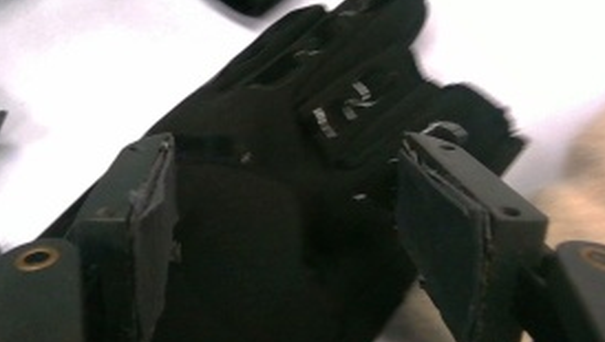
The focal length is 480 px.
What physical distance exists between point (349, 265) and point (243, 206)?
31 mm

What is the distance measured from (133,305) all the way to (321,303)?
0.186ft

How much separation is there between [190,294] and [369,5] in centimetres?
11.6

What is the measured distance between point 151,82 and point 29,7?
83mm

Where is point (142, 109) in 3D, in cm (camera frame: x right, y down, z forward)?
(-6.0, -2.3, 17.4)

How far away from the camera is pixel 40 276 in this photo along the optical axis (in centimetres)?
5.8

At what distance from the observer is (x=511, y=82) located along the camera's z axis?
171 mm

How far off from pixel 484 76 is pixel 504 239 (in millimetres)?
116

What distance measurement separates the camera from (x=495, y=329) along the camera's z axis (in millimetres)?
77

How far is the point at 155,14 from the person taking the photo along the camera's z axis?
0.20 meters

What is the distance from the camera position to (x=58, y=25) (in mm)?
199

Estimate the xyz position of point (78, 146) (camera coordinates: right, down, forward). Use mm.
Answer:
(-82, -9, 167)

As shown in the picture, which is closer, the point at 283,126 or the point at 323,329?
the point at 323,329

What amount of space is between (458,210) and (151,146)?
0.181 feet

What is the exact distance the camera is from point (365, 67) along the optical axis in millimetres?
159

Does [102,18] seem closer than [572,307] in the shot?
No

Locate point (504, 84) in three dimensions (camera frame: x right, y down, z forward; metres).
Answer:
(0.068, -0.030, 0.171)

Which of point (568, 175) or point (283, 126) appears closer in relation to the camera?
point (568, 175)

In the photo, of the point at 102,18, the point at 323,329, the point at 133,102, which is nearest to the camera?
the point at 323,329

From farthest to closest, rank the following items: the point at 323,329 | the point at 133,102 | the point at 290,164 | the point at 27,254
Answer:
the point at 133,102 > the point at 290,164 > the point at 323,329 > the point at 27,254

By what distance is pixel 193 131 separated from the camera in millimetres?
146

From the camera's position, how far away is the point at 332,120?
148mm

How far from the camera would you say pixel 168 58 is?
18.6cm
